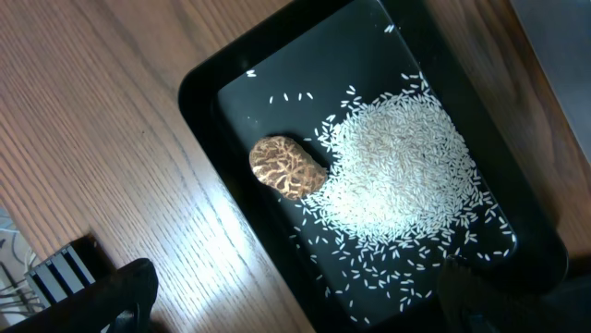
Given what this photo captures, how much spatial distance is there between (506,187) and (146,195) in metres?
0.308

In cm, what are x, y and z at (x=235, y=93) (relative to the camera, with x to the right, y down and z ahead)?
(-5.4, -6.2, 25.8)

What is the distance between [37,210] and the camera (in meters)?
0.292

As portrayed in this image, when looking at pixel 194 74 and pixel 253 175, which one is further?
pixel 253 175

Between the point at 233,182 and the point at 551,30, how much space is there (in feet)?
0.907

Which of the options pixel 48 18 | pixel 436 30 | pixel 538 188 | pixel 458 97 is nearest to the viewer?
pixel 436 30

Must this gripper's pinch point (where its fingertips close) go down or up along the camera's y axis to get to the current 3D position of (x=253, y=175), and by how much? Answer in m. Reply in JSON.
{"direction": "up", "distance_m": 0.026}

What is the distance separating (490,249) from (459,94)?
134 mm

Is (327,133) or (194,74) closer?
(194,74)

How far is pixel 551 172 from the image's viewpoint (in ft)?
0.799

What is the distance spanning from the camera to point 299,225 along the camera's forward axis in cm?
26.4

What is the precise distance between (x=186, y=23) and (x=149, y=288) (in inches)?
9.41

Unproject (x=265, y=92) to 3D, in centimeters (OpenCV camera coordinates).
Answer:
(-2.7, -6.3, 25.5)

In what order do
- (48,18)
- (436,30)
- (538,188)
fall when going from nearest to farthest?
(436,30), (538,188), (48,18)

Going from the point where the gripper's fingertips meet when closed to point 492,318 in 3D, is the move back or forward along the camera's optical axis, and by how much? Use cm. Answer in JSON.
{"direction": "back", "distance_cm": 2.5}

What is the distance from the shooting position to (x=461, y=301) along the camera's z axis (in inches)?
3.26

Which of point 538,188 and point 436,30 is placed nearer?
point 436,30

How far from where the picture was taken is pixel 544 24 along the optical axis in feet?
0.759

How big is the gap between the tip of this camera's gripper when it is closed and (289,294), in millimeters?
199

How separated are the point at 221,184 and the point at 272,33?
0.443ft

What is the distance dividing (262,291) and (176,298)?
0.085m

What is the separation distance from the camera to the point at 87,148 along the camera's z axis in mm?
280

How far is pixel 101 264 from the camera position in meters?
0.287

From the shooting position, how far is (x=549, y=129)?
0.788ft

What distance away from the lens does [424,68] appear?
23.9 cm

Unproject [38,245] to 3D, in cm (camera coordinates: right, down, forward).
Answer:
(-25.9, 7.8, 29.6)

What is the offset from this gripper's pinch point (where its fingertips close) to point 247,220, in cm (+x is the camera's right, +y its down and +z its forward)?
(-3.7, 0.8, 13.6)
